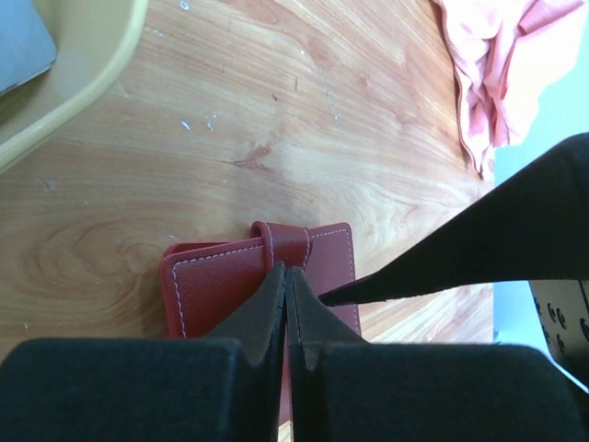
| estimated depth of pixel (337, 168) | 21.6 cm |
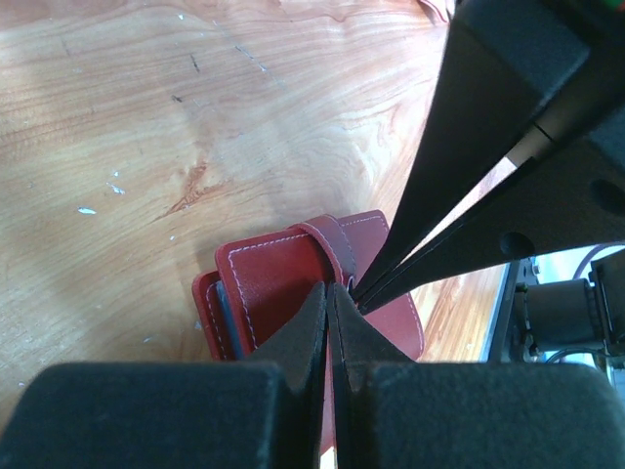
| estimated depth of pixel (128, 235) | 12.0 cm |
